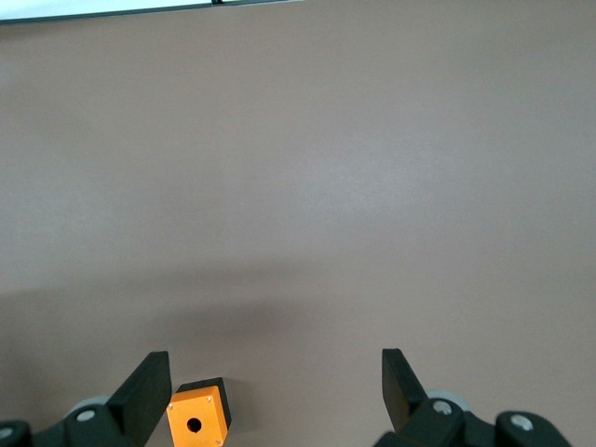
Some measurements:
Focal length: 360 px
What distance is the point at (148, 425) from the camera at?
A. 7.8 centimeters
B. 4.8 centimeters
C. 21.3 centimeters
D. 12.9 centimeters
D

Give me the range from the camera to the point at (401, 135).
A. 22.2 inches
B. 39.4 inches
A

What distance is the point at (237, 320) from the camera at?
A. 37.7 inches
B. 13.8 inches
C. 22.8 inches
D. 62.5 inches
C

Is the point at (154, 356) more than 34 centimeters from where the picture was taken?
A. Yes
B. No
B

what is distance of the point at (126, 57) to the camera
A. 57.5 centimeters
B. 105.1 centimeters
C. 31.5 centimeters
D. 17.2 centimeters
A

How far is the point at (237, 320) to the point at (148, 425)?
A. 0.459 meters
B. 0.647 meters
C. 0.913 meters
A

